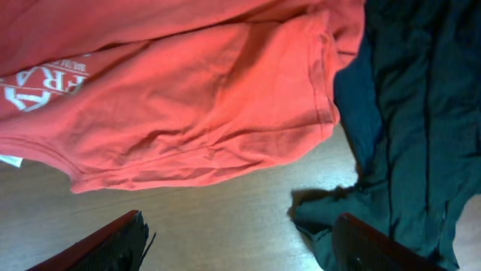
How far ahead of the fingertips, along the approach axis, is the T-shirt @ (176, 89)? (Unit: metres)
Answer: approximately 0.217 m
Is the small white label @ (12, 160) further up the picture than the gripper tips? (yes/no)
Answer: yes
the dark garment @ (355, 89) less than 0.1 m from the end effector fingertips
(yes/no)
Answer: no
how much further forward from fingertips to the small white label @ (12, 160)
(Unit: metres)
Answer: approximately 0.176 m
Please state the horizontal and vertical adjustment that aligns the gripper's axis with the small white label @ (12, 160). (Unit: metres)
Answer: 0.271 m to the left and 0.077 m down
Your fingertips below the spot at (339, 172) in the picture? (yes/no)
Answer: yes
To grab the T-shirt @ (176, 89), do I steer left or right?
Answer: left
